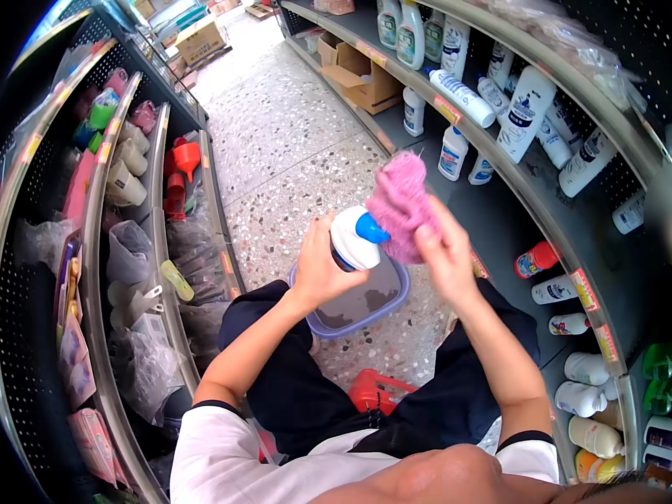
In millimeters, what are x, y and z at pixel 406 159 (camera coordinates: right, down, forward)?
(65, -88, 226)

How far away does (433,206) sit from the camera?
0.231 m

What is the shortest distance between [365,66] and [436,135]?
38.9cm

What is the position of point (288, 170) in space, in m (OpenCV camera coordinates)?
(-0.218, -0.363, 1.110)

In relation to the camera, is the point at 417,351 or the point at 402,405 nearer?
the point at 402,405

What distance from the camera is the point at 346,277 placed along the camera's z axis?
0.361 meters

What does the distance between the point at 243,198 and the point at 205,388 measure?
37.61 inches

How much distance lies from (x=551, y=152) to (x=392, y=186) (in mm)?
477

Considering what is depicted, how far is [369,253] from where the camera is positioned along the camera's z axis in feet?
1.093

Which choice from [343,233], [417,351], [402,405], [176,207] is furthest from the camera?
[176,207]

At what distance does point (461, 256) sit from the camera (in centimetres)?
23.5

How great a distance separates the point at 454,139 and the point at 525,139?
28.6cm

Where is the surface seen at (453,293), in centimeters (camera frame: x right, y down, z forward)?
(11.9, 4.2, 24.2)

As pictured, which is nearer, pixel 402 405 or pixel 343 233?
pixel 343 233

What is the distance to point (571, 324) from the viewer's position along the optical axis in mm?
459

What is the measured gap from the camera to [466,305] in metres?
0.251

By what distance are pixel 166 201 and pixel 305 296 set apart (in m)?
1.100

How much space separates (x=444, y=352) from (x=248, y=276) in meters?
0.787

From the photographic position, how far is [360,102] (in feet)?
3.008

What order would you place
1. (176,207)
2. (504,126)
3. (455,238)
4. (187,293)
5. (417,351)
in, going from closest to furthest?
1. (455,238)
2. (504,126)
3. (187,293)
4. (417,351)
5. (176,207)

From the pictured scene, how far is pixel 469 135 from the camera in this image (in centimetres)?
48.8

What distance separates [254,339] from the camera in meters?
0.344
